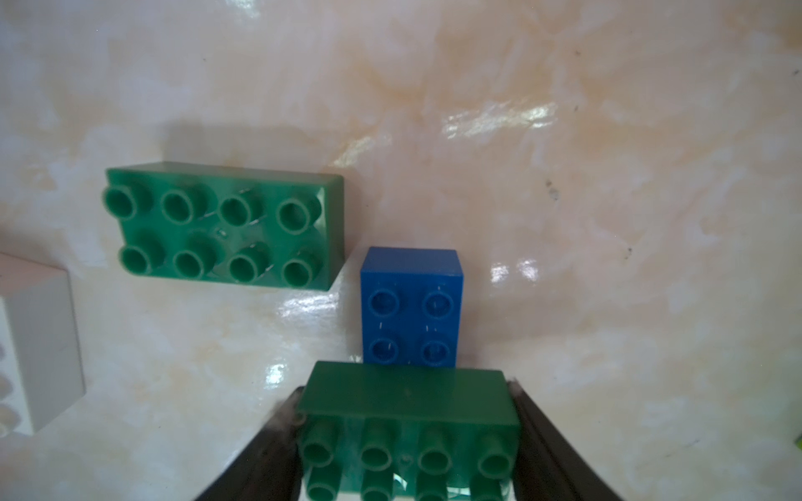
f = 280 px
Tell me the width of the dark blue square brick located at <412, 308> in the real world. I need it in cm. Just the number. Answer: 3.0
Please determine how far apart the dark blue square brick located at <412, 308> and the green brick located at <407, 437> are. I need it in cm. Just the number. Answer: 3.3
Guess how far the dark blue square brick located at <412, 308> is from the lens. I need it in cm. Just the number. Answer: 8.5
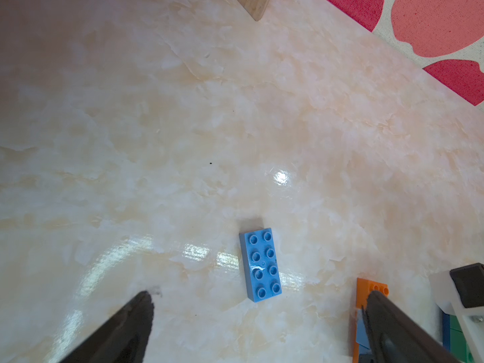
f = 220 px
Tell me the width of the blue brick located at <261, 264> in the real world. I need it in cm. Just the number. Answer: 3.5
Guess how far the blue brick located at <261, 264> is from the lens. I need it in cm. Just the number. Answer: 23.0
